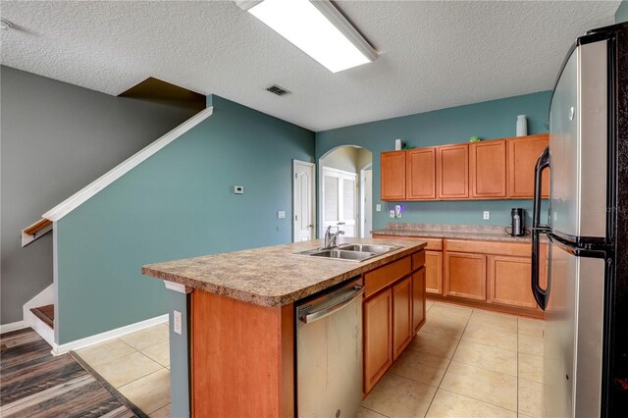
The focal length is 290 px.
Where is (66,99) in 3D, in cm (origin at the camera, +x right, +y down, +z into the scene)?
(-292, -129, 336)

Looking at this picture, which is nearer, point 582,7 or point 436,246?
point 582,7

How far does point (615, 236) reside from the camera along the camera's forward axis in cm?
73

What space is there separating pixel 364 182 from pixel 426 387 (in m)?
6.00

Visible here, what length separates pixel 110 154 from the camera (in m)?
3.77

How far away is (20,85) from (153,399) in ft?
11.4

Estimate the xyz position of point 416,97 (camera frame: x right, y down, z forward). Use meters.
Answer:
(1.40, -1.52, 3.90)

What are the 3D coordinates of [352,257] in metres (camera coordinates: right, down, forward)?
(0.31, 0.39, 2.31)

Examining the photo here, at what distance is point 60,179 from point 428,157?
188 inches

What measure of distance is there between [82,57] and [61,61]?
10.8 inches

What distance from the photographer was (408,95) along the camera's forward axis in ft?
12.5

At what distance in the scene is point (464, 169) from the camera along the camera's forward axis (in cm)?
395

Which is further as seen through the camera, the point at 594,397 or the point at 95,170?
the point at 95,170

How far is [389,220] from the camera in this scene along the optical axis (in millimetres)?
4918

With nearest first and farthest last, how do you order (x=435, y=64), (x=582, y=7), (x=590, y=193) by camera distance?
(x=590, y=193) → (x=582, y=7) → (x=435, y=64)

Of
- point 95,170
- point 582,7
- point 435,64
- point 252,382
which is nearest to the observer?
point 252,382

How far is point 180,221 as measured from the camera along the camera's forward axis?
355 centimetres

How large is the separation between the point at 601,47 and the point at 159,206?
3.68m

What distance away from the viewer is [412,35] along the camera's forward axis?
2.44 meters

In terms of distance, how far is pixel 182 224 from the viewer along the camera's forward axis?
357 cm

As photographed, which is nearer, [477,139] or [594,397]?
[594,397]

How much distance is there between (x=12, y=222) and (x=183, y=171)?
179cm

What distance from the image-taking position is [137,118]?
403cm
